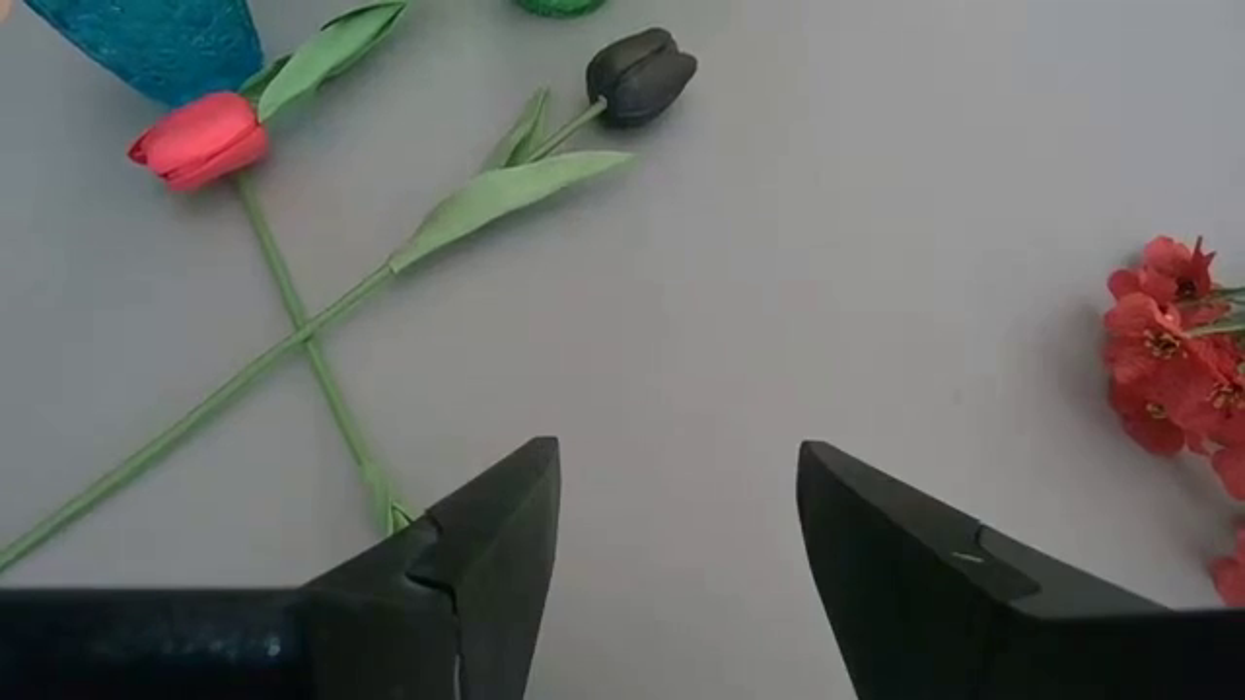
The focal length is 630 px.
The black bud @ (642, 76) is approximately 4 cm in width.
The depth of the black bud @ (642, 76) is 25 cm.
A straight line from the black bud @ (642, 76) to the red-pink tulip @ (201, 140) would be 17 cm long.
